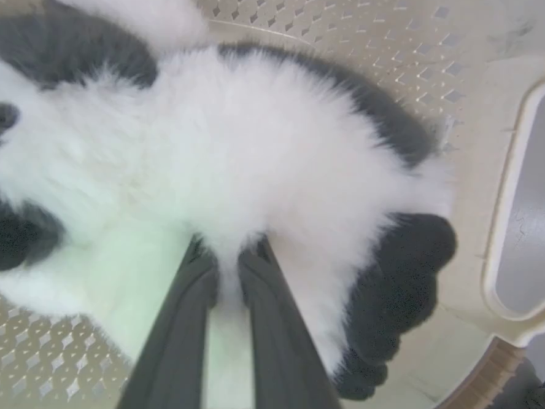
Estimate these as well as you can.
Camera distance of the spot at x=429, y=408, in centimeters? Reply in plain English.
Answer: Along the camera's viewing axis, the spot at x=429, y=408 is 14.3 cm out.
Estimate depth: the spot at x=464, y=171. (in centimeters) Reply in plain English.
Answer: Seen from the camera, the spot at x=464, y=171 lies at a depth of 15.2 cm.
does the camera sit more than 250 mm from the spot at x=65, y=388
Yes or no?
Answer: No
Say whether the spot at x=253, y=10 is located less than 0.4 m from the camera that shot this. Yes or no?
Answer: Yes
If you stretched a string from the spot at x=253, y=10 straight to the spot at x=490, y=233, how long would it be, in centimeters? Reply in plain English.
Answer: The direct distance between the spot at x=253, y=10 and the spot at x=490, y=233 works out to 17.8 cm.
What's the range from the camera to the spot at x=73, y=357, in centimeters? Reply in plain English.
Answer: From where the picture was taken, the spot at x=73, y=357 is about 15.6 cm away.
